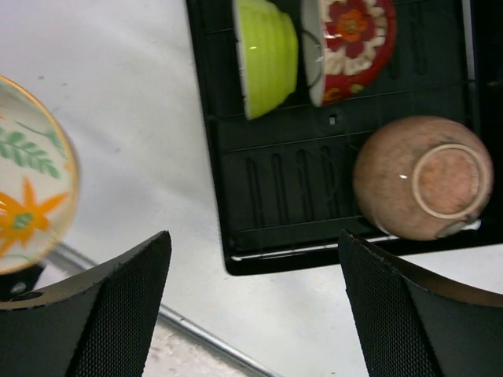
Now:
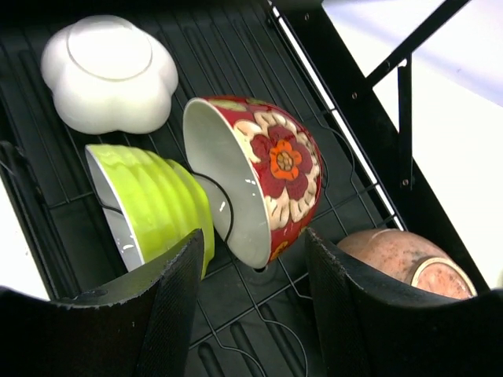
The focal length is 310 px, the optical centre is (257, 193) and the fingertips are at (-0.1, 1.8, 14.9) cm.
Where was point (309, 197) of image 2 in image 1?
[364, 60]
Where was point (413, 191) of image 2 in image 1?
[497, 93]
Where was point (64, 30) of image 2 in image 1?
out of view
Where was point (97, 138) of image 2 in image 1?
out of view
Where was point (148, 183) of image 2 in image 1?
[259, 26]
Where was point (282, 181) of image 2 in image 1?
[342, 40]
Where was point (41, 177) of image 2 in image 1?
[208, 7]
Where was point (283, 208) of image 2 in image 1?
[338, 60]
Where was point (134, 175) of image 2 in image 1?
[253, 19]
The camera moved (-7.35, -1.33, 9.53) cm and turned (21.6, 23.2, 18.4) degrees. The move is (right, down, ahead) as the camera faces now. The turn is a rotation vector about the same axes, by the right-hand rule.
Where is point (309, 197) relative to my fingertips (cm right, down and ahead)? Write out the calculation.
Match in image 1: (364, 60)
Lens distortion: small
Without the rotation = (364, 60) rotated by (-21.6, -23.2, -18.4) degrees = (208, 182)
Disparity in x = 208 − 309 = -101 px
Pixels from centre = 208 − 257 = -49 px
Depth = (focal length × move right − pixels from centre × move ahead) / disparity = (310 × (-7.35) − (-49) × 9.53) / (-101) = (-2278.5 − (-466.97)) / (-101) = -1811.53 / (-101) = 17.9 cm
Right of the camera = (x − centre x) × depth / focal length = (309 − 257) × 17.9 / 310 = 3.0 cm
Down from the camera = (y − centre y) × depth / focal length = (197 − 193) × 17.9 / 310 = 0.2 cm
Offset = (right, down, depth) − fingertips = (3.0, 0.2, 17.9) − (-0.1, 1.8, 14.9) = (3.1, -1.6, 3.0) cm
Would closing now pinch that exact spot? no
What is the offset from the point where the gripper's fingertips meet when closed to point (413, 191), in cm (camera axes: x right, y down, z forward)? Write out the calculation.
Match in image 1: (497, 93)
Lens distortion: small
Without the rotation = (497, 93) rotated by (-21.6, -23.2, -18.4) degrees = (314, 182)
Disparity in x = 314 − 413 = -99 px
Pixels from centre = 314 − 257 = 57 px
Depth = (focal length × move right − pixels from centre × move ahead) / disparity = (310 × (-7.35) − 57 × 9.53) / (-99) = (-2278.5 − 543.21) / (-99) = -2821.71 / (-99) = 28.5 cm
Right of the camera ≈ 14.5 cm
Down from the camera ≈ -0.2 cm
Offset = (right, down, depth) − fingertips = (14.5, -0.2, 28.5) − (-0.1, 1.8, 14.9) = (14.6, -2.0, 13.6) cm
Would closing now pinch that exact spot? no
